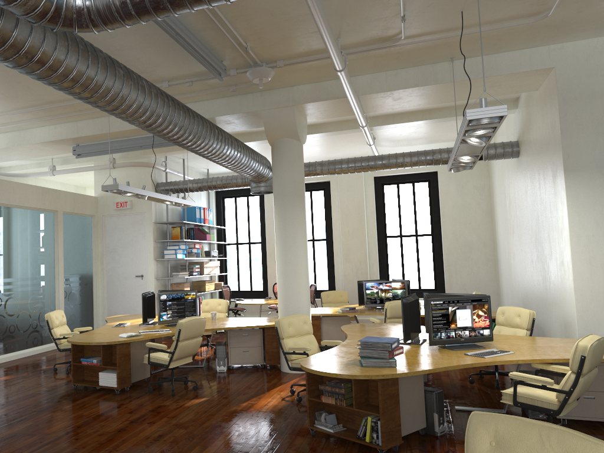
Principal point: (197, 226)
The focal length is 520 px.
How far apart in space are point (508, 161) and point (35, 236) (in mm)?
9780

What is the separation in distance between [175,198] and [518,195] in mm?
6333

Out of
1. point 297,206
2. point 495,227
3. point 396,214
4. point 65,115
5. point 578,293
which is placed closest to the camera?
point 578,293

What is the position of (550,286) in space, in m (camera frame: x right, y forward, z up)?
(5.22, 7.75, -0.90)

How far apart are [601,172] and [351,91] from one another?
3.22 metres

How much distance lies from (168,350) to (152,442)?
7.75 ft

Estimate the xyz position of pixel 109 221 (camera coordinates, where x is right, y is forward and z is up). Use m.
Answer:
(-2.20, 13.06, 0.13)

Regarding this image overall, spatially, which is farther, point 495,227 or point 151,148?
point 495,227

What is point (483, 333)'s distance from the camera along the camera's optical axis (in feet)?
19.0

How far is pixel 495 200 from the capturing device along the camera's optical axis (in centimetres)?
1243

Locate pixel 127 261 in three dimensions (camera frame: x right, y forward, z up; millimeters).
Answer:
(-1723, 12801, -859)

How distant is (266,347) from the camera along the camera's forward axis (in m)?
8.46

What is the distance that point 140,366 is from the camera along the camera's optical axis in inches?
303

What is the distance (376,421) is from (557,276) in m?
4.44

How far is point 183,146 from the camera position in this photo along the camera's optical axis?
7079 millimetres

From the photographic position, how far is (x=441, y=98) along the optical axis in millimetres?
7955

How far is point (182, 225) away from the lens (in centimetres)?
1347

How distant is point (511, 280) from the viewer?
10959 mm

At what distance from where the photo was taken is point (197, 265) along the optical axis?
531 inches

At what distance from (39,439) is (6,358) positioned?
5.04 meters

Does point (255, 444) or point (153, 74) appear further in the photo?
point (153, 74)

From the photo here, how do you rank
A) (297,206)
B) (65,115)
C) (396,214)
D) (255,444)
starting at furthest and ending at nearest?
(396,214), (65,115), (297,206), (255,444)
